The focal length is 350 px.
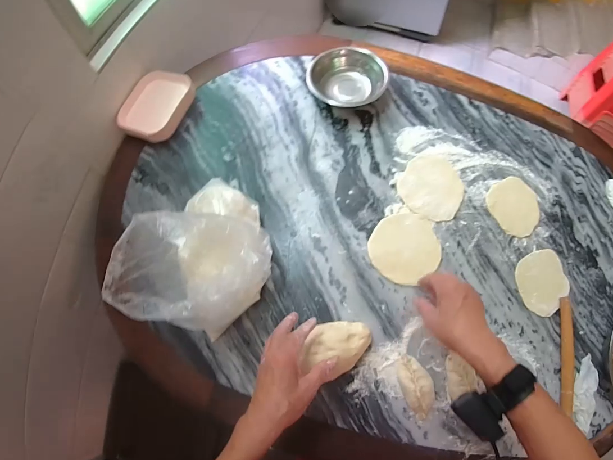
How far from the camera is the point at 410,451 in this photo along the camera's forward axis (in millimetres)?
465

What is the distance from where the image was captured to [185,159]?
65.1cm

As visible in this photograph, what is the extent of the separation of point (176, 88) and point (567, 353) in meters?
0.922

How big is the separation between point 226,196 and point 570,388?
0.701m

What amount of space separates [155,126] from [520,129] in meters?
0.769

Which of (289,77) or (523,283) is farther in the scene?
(289,77)

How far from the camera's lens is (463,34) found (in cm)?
168.4

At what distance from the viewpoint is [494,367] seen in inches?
12.40

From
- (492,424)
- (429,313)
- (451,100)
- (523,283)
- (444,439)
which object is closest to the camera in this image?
(492,424)

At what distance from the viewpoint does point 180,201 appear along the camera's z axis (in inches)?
24.48

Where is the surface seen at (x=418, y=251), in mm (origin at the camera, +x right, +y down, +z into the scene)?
(186, 37, 556)

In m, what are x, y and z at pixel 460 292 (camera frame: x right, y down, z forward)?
(0.183, 0.077, 0.381)

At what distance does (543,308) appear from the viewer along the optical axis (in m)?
0.505

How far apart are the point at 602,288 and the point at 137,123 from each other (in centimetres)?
102.7

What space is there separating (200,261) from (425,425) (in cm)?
45.8

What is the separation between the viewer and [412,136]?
2.027 feet

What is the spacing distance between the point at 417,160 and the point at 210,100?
44.3 centimetres

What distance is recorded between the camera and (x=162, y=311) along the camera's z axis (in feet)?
1.233

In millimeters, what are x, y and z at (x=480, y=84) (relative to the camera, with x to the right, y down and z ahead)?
(377, -325, 646)

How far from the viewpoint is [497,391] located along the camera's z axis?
11.95 inches

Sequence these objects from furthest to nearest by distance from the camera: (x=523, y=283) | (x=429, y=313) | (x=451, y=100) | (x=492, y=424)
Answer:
(x=451, y=100) > (x=523, y=283) > (x=429, y=313) > (x=492, y=424)

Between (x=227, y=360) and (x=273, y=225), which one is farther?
(x=273, y=225)
